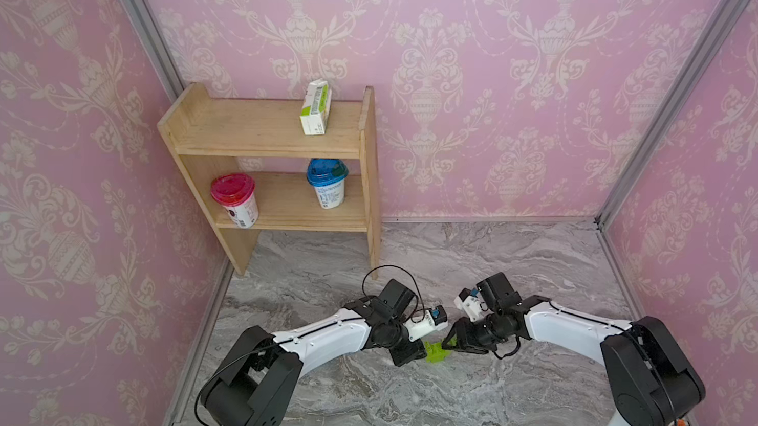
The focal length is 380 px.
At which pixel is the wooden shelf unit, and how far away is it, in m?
(247, 180), 0.867 m
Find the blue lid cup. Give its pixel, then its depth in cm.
(328, 182), 88.1 cm
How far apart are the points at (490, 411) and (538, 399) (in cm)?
11.9
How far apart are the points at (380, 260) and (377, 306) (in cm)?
40.7
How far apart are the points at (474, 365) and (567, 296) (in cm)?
34.3
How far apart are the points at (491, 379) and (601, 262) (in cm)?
52.1
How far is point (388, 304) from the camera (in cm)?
72.3
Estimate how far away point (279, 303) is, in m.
1.04
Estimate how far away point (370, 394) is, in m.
0.88
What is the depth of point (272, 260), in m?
1.13
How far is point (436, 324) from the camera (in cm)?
79.9
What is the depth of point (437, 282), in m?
1.08
